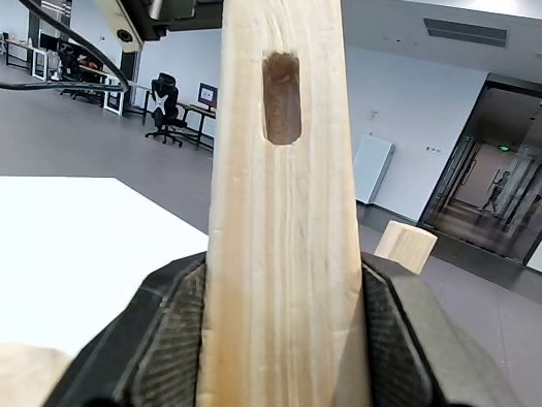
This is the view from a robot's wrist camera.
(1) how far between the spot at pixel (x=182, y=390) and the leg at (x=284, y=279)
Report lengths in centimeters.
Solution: 3.4 cm
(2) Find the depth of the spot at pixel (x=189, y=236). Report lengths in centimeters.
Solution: 64.5 cm
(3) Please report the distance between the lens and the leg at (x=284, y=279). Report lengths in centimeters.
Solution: 7.8 cm
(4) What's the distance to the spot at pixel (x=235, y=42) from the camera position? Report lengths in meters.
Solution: 0.101 m
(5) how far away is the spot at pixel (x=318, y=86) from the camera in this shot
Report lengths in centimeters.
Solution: 9.6 cm
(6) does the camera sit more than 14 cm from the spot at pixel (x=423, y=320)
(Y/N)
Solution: N
